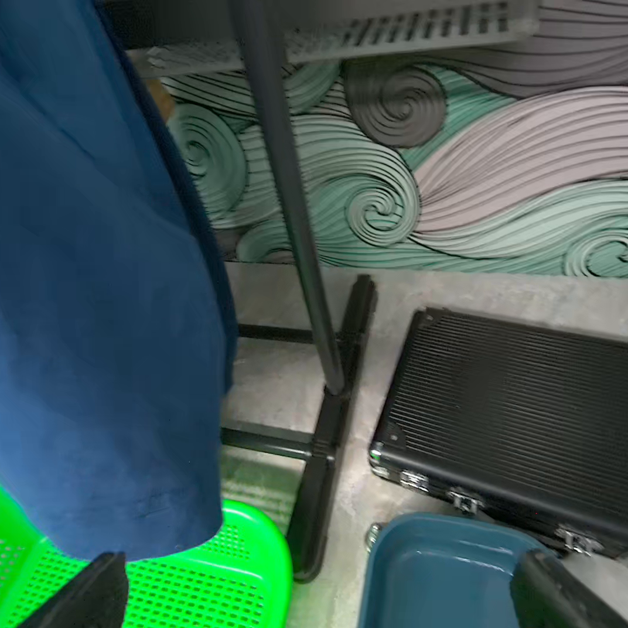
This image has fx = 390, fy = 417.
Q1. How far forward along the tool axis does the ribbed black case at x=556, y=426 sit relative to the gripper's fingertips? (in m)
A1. It's 0.251 m.

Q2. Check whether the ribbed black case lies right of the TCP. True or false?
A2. True

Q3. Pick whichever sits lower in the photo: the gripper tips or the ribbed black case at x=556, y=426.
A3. The gripper tips are lower in the photo.

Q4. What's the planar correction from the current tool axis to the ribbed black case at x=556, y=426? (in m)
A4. Move 0.235 m to the right and 0.147 m down.

